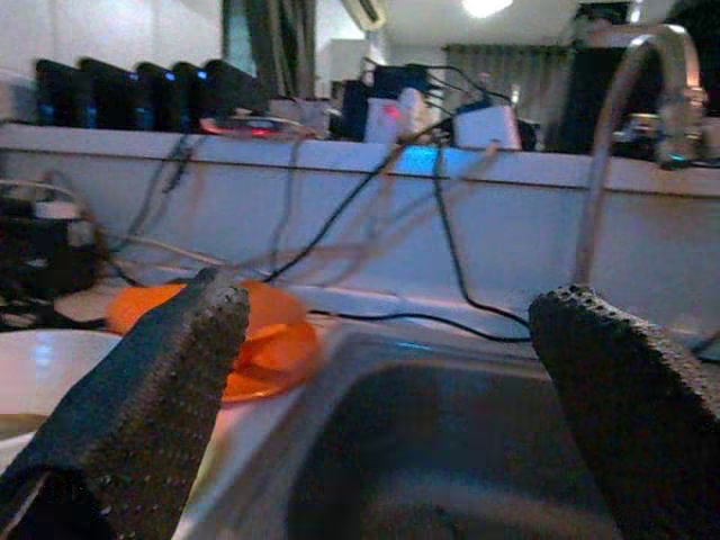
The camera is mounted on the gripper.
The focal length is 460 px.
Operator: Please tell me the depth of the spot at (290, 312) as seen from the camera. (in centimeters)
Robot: 47.3 cm
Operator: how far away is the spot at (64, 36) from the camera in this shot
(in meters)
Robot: 0.817 m
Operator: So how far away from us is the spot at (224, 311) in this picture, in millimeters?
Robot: 85 mm
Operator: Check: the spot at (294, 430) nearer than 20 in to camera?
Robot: Yes
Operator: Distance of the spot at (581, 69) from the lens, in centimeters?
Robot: 57.7 cm
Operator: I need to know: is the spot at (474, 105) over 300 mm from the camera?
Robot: Yes
